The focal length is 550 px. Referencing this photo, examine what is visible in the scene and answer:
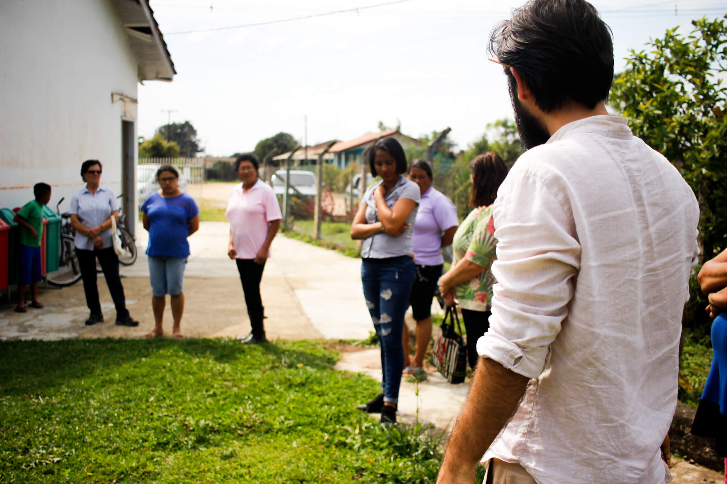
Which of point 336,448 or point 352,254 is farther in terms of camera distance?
point 352,254

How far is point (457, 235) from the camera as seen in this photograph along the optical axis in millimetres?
3807

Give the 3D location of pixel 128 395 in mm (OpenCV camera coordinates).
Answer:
(-1752, 1144, 4098)

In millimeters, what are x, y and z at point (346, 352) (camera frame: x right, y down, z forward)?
(-171, 1148, 5691)

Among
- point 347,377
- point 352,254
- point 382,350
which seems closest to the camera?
point 382,350

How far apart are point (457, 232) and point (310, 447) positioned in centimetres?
172

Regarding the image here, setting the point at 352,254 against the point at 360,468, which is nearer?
the point at 360,468

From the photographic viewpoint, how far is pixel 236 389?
170 inches

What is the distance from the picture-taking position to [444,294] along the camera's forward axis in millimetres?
3836

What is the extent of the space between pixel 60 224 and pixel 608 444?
331 inches

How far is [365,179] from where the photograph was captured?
12008 millimetres

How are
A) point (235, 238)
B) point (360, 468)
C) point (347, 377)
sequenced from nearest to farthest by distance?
1. point (360, 468)
2. point (347, 377)
3. point (235, 238)

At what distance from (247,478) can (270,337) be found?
313cm

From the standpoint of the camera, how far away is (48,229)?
300 inches

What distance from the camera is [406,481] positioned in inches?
119

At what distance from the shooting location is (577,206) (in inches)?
46.7

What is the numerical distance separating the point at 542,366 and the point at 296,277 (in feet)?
28.1

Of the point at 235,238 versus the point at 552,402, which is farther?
the point at 235,238

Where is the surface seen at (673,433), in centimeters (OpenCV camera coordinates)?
(196, 121, 347)

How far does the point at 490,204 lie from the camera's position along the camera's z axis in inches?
145

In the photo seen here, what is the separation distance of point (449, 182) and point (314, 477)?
998 cm

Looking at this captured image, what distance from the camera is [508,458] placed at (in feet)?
4.35

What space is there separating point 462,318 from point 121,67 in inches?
339
